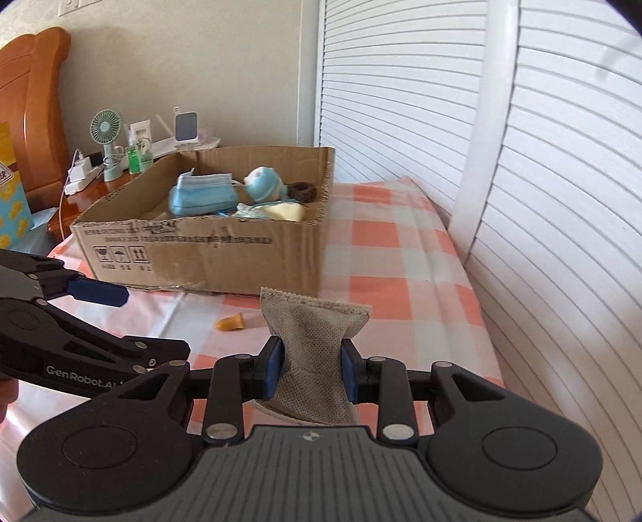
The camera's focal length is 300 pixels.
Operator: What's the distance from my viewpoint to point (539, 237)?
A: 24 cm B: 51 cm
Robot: A
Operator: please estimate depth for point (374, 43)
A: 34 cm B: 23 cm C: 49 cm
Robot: C
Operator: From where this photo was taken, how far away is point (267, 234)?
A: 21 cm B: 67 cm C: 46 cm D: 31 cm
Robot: A
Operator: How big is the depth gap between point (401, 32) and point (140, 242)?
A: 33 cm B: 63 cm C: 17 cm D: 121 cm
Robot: C
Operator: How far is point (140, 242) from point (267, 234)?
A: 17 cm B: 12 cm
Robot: B
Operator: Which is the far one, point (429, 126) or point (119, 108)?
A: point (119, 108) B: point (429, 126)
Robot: A
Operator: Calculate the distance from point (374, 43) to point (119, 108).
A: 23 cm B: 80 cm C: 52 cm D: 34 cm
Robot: B
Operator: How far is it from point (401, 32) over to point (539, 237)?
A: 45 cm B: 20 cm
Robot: A
